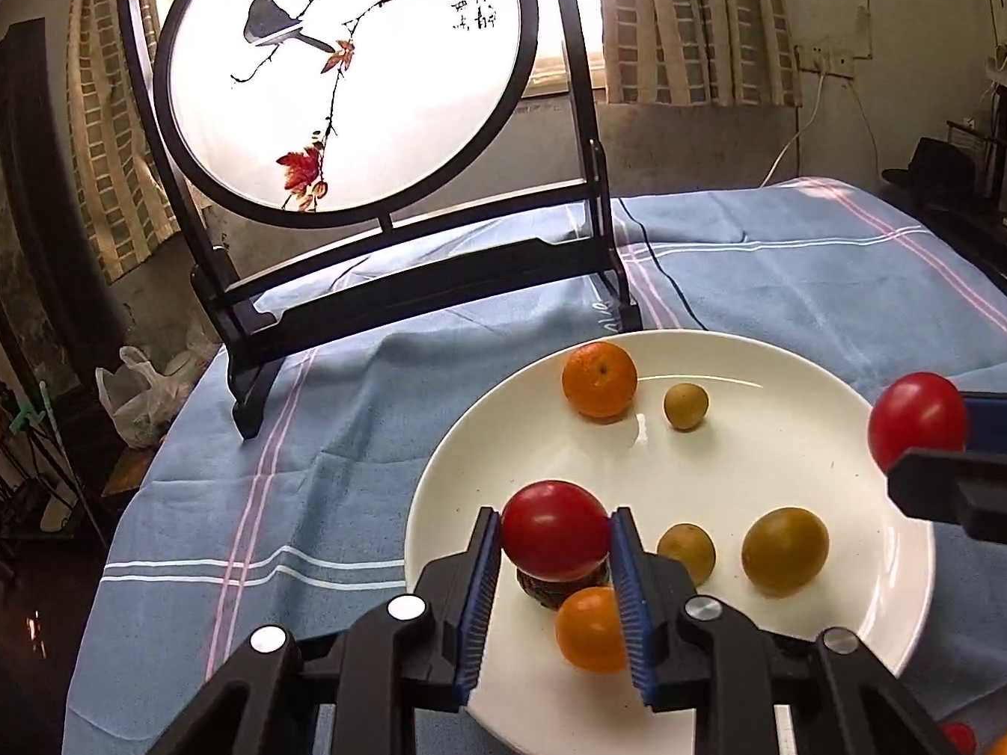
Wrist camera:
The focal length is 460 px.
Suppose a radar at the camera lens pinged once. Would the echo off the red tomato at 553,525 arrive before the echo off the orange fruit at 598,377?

yes

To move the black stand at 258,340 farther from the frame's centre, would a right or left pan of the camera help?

right

